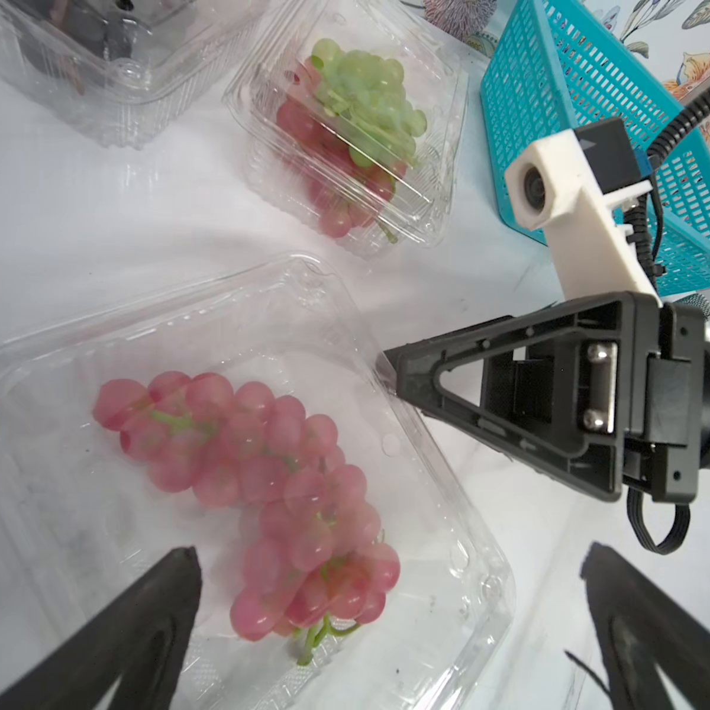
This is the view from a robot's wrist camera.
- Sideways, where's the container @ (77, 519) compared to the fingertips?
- left by 12.1 centimeters
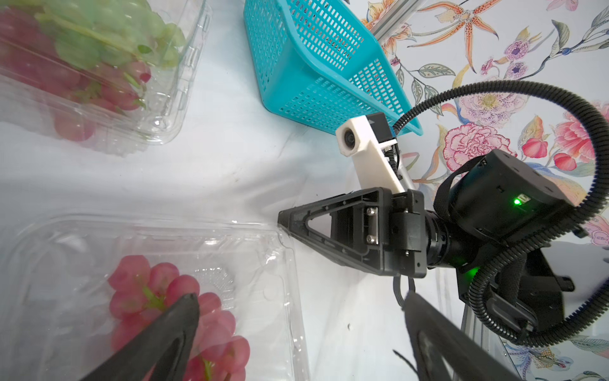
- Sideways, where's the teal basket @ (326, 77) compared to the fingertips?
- right by 2.6 centimeters
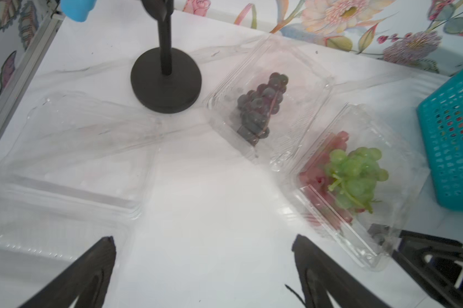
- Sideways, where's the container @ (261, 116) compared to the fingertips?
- right by 7.2 centimeters
